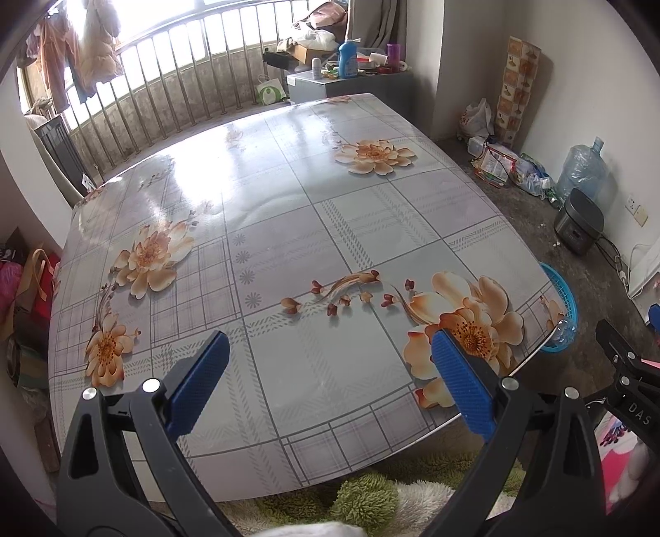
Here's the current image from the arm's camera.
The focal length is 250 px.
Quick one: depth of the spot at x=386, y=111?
Somewhere near 0.44 m.
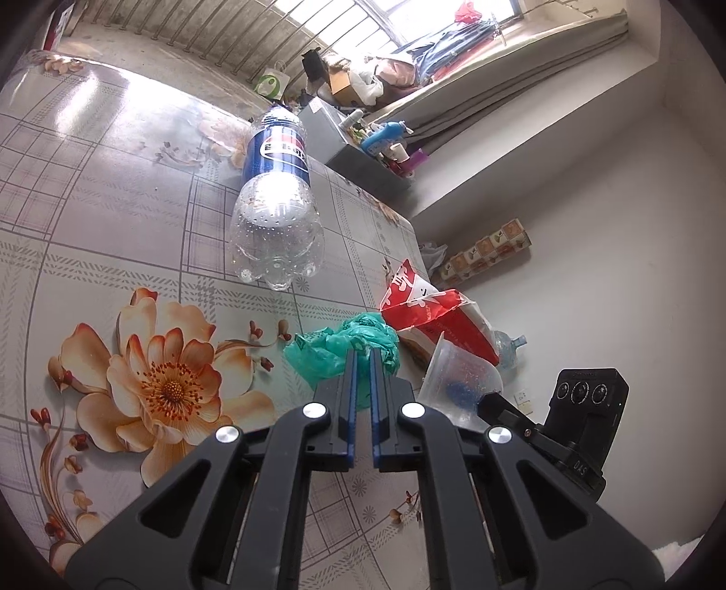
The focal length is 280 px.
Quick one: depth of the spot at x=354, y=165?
Somewhere near 1.03 m.
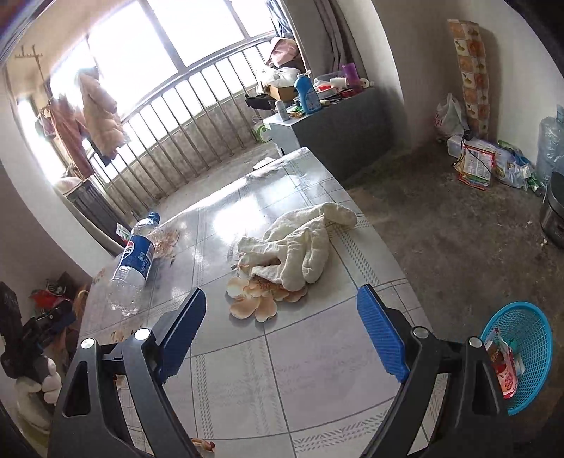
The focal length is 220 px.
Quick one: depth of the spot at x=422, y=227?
Somewhere near 0.71 m.
